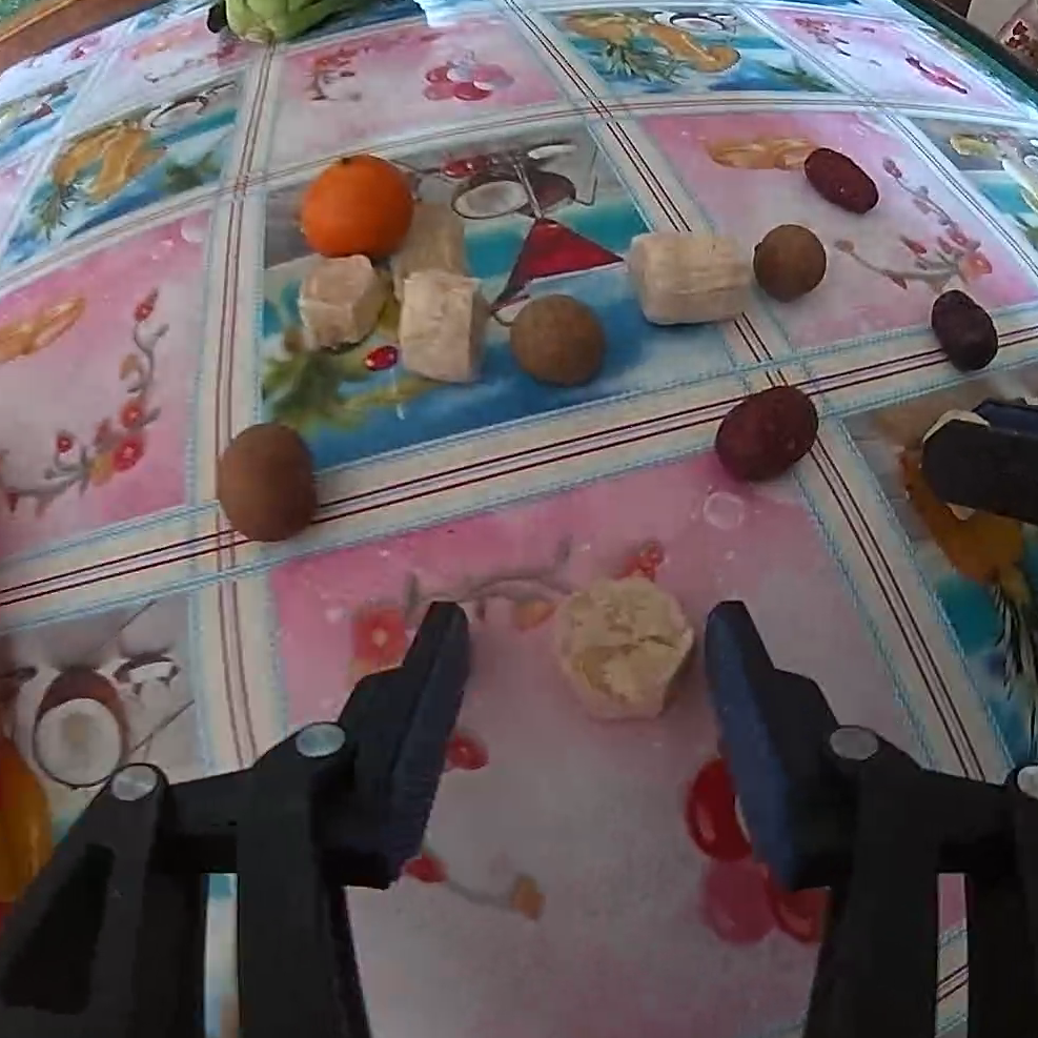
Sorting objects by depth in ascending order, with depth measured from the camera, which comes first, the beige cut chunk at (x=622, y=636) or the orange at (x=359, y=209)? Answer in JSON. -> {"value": "the beige cut chunk"}
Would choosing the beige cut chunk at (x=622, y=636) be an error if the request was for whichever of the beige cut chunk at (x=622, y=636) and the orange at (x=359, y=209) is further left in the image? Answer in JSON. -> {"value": "yes"}
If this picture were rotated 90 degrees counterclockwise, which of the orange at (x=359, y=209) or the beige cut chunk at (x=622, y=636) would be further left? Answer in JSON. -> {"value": "the orange"}
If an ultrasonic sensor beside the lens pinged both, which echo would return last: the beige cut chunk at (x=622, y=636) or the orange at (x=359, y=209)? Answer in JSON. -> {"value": "the orange"}
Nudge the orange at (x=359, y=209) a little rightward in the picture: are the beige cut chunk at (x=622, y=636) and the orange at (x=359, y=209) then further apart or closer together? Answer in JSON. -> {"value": "closer together"}
